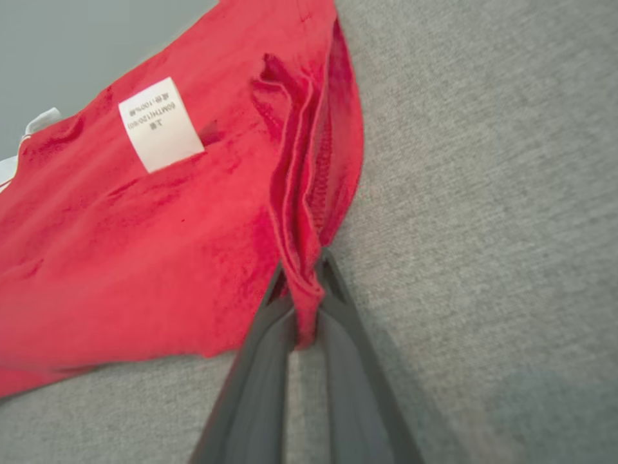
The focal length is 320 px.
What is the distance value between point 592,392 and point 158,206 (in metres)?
0.15

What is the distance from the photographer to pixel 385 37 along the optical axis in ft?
0.43

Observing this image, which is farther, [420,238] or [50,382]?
[50,382]

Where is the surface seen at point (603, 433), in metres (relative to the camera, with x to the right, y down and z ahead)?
(0.060, 0.041, 0.064)

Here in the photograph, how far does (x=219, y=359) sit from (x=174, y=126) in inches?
3.66

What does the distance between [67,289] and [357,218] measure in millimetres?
126

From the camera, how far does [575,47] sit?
96mm

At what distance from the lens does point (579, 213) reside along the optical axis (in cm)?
8.0

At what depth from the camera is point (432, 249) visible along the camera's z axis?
0.09 metres

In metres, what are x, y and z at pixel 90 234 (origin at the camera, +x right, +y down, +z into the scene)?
(-0.097, 0.001, 0.136)

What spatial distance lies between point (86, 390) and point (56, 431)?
0.02 meters

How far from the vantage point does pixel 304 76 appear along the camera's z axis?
0.391 ft

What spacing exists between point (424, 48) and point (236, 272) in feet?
0.35

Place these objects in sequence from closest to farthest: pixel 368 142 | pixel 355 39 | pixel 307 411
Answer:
pixel 307 411 → pixel 368 142 → pixel 355 39

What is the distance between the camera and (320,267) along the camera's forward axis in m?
0.09

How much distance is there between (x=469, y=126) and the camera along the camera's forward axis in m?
0.10

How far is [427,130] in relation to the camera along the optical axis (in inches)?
4.16

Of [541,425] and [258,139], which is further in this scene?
[258,139]

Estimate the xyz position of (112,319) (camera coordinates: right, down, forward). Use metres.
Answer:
(-0.074, 0.033, 0.116)

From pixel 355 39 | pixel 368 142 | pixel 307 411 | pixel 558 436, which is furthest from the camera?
pixel 355 39

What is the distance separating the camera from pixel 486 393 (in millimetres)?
74

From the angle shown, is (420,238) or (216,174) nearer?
(420,238)
